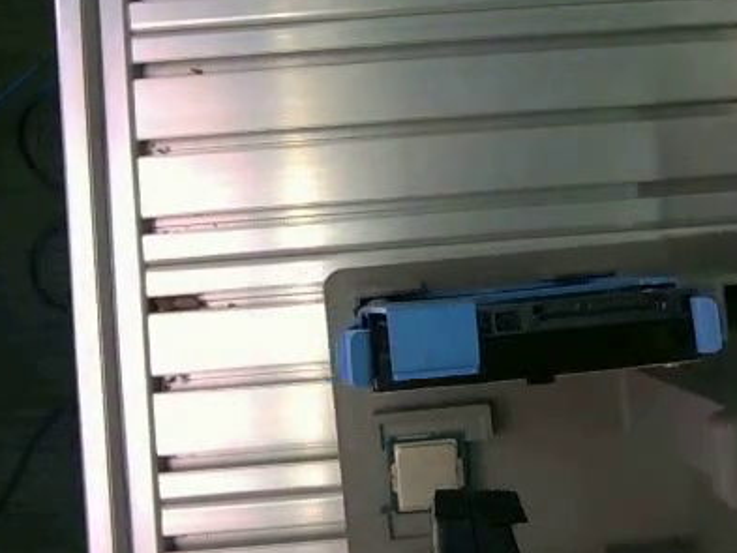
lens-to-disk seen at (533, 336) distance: 22.2 cm
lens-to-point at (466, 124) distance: 37.9 cm
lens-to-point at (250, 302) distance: 38.5 cm
